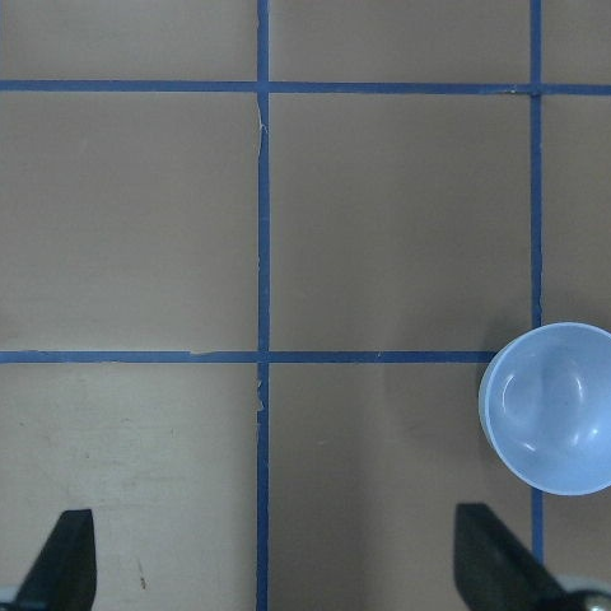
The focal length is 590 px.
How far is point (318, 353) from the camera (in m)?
0.514
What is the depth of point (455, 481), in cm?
51.3
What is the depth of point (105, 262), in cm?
51.2
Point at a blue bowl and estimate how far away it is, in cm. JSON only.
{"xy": [554, 393], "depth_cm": 51.3}
